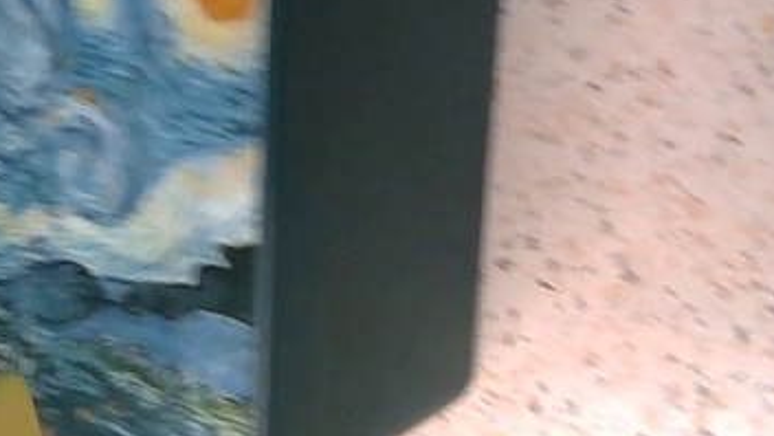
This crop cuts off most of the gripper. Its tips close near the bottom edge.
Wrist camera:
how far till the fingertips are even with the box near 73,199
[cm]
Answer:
around 8.1 centimetres
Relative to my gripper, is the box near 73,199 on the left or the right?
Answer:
left
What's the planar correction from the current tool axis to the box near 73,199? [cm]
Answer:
left 8.0 centimetres and down 2.5 centimetres
